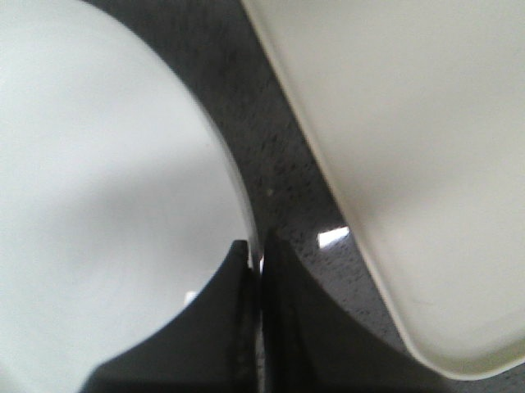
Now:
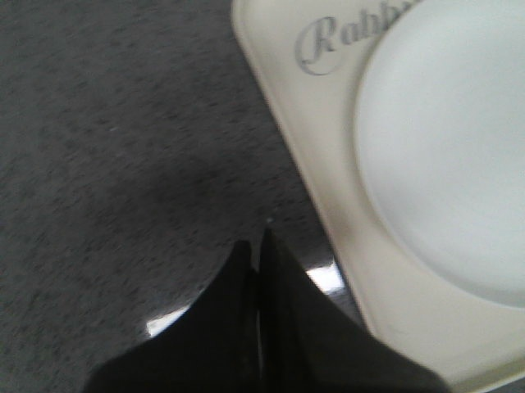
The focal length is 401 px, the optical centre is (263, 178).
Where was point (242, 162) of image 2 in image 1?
[234, 126]
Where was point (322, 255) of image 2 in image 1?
[333, 226]
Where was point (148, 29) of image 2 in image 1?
out of view
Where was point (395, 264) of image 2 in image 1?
[418, 231]
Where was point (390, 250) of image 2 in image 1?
[411, 216]
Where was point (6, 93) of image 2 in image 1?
out of view
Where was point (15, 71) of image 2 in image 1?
out of view
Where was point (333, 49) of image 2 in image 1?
out of view
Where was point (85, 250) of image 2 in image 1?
hidden
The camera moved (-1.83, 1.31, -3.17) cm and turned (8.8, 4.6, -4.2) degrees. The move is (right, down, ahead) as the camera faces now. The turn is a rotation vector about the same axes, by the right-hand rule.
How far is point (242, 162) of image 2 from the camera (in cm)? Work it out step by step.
Same point in image 1: (234, 126)
Lens distortion: small
Corrected for the turn = (234, 126) rotated by (-8.8, -4.6, 4.2) degrees = (203, 185)
Disparity in x = 203 - 242 = -39 px
Pixels from centre = 203 - 263 = -60 px
Depth = (focal length * move right - pixels from centre * move ahead) / disparity = (401 * (-1.83) - (-60) * (-3.17)) / (-39) = (-733.83 - 190.2) / (-39) = -924.03 / (-39) = 23.7 cm
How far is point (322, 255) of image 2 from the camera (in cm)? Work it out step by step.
Same point in image 1: (333, 226)
Lens distortion: small
Corrected for the turn = (333, 226) rotated by (-8.8, -4.6, 4.2) degrees = (296, 293)
Disparity in y = 293 - 255 = 38 px
Pixels from centre = 293 - 178 = 115 px
Depth = (focal length * move down - pixels from centre * move ahead) / disparity = (401 * 1.31 - 115 * (-3.17)) / 38 = (525.31 - (-364.55)) / 38 = 889.86 / 38 = 23.4 cm
